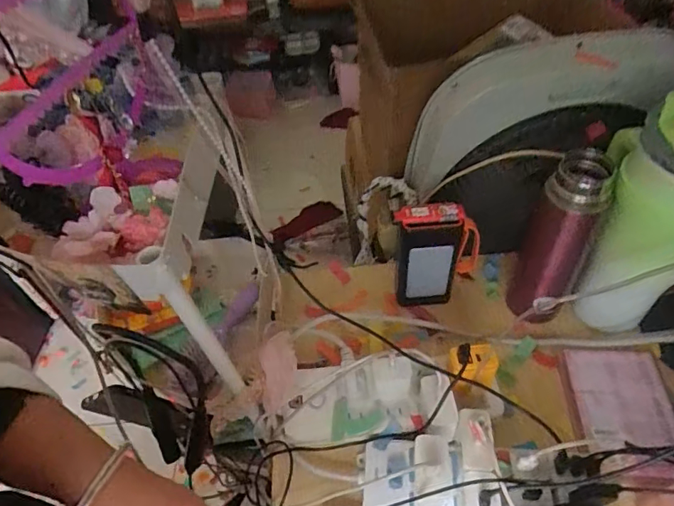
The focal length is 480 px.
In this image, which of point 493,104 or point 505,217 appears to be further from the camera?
point 505,217

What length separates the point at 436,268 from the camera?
1.863 feet

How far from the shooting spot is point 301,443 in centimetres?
51.5

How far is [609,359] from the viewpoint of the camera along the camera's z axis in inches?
21.71

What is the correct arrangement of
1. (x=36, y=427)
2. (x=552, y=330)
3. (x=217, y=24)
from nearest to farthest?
1. (x=36, y=427)
2. (x=552, y=330)
3. (x=217, y=24)

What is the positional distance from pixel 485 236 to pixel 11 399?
22.08 inches

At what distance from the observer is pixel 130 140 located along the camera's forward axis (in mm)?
409

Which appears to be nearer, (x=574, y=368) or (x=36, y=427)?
(x=36, y=427)

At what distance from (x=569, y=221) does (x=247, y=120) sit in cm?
178.1

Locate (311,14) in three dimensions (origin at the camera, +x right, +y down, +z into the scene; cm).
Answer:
(-10.2, -93.5, 189.6)

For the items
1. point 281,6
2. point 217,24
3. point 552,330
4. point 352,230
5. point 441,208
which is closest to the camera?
point 441,208

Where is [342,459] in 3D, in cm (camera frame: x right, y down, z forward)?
(0.6, 22.0, 51.6)

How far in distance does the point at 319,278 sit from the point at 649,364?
0.415 metres

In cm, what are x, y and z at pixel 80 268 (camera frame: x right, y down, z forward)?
(-18.6, 1.1, 35.1)

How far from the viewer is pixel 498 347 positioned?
584 millimetres

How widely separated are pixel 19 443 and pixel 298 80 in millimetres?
2254

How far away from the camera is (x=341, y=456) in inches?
20.30

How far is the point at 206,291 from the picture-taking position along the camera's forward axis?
69.2 centimetres

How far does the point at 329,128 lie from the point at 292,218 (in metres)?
0.481

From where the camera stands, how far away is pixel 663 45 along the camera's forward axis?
56.4 centimetres

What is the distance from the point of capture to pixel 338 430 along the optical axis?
513mm

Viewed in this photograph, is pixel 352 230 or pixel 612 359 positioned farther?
pixel 352 230

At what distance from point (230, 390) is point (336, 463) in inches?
5.47
